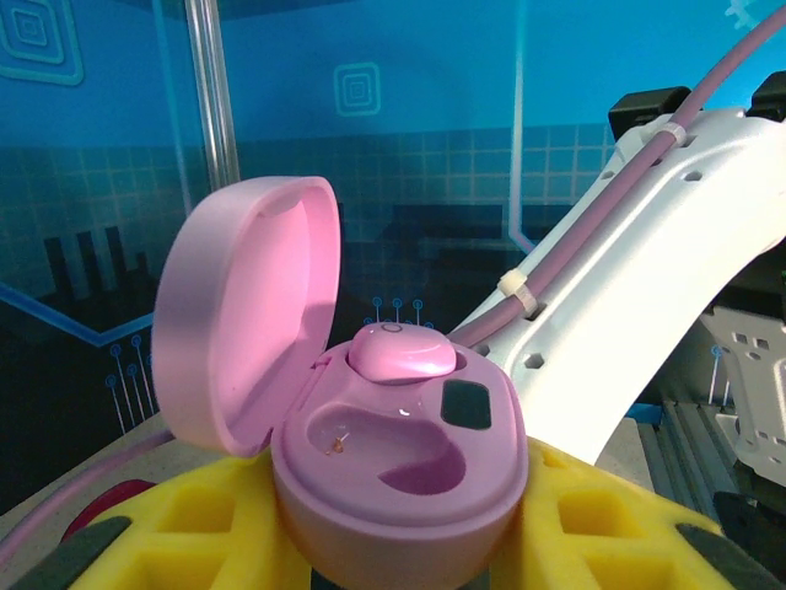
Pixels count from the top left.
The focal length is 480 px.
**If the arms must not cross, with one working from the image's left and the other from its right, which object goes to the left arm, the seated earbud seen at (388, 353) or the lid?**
the lid

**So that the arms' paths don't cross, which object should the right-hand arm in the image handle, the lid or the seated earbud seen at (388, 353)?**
the seated earbud

